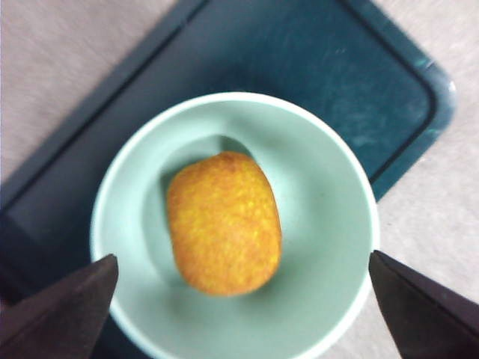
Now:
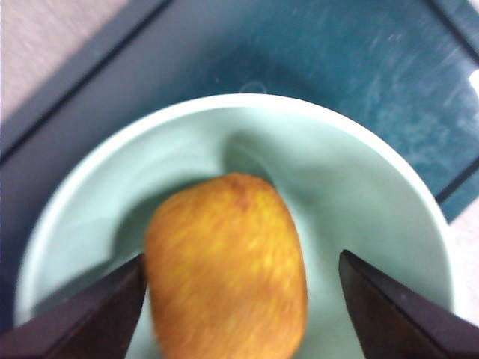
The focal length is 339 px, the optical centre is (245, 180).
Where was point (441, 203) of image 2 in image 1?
[384, 171]
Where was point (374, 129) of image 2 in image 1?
[329, 119]
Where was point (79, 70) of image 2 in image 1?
[112, 87]
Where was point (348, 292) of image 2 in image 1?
on the gripper
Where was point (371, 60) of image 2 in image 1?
[324, 68]
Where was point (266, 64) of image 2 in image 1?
[247, 75]
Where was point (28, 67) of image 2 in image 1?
[74, 87]
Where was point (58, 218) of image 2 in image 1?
[111, 178]
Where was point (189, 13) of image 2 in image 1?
[189, 42]
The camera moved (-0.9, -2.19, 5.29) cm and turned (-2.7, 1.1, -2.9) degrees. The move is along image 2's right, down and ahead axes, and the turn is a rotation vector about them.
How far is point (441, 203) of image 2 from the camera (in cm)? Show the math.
Same point in image 1: (384, 171)
Lens distortion: small
Corrected for the turn = (384, 171) rotated by (2.7, -1.1, 2.9) degrees = (377, 162)
Parallax in x = 377 - 441 = -64 px
Pixels from centre = 377 - 245 = 132 px
Depth = (focal length · move right - pixels from centre · move ahead) / parallax = (339 · (-0.9) - 132 · 5.29) / (-64) = (-305.1 - 698.28) / (-64) = -1003.38 / (-64) = 15.7 cm
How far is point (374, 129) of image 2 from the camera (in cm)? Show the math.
Same point in image 1: (329, 119)
Lens distortion: small
Corrected for the turn = (329, 119) rotated by (2.7, -1.1, 2.9) degrees = (326, 107)
Parallax in x = 326 - 374 = -48 px
Pixels from centre = 326 - 245 = 81 px
Depth = (focal length · move right - pixels from centre · move ahead) / parallax = (339 · (-0.9) - 81 · 5.29) / (-48) = (-305.1 - 428.49) / (-48) = -733.59 / (-48) = 15.3 cm
